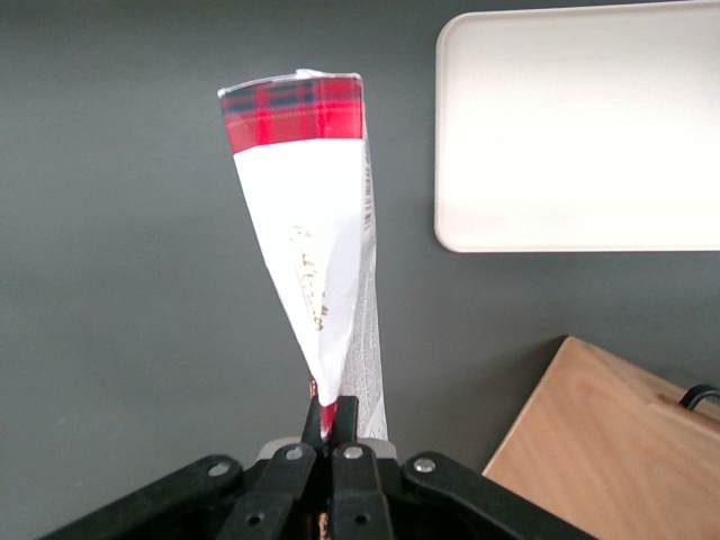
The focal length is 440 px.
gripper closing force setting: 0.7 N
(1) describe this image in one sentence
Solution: A black gripper holds a white wrapper with a red plaid end over a grey surface, with a pale rounded tray at upper right and part of a wooden board at lower right.
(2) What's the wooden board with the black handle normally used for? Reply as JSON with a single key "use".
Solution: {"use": "cutting or serving food"}
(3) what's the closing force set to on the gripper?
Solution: The gripper's closing force is set to 0.7 N.
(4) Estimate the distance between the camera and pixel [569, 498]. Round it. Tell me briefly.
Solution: Approximately 0.42 metres.
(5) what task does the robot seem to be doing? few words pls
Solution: picking up a packet
